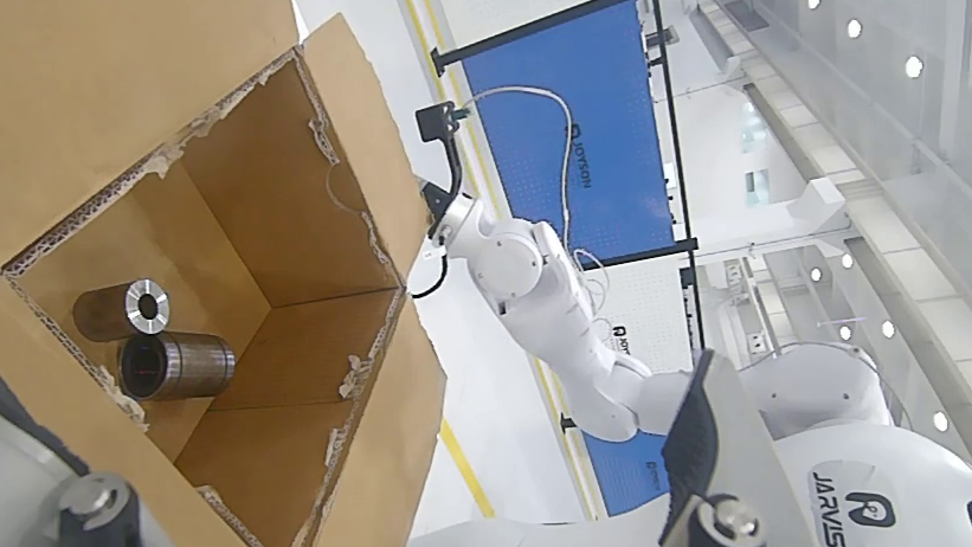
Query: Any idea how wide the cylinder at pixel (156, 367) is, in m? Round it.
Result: approximately 0.05 m
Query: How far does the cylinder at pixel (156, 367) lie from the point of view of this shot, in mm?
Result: approximately 410 mm
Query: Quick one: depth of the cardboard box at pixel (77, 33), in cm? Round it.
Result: approximately 22 cm
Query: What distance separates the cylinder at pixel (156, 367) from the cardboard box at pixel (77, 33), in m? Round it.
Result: approximately 0.25 m
